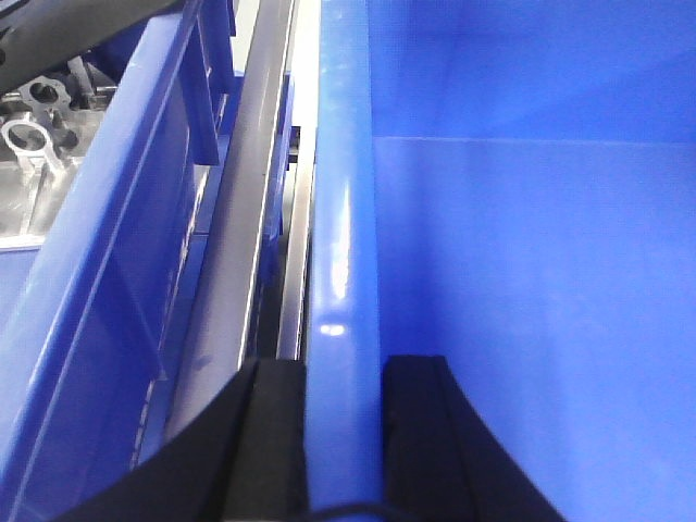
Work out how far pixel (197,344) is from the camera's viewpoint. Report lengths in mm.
316 mm
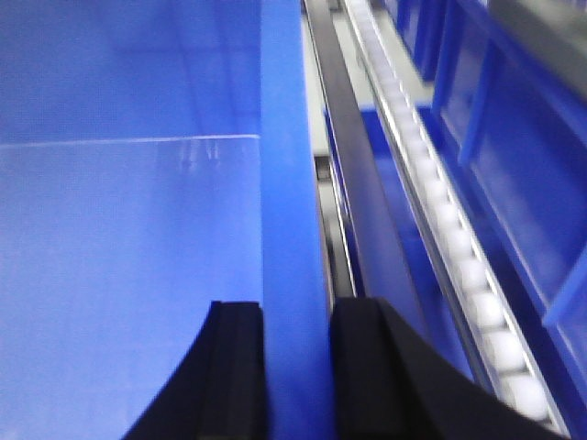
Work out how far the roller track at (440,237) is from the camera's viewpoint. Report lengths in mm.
440 mm
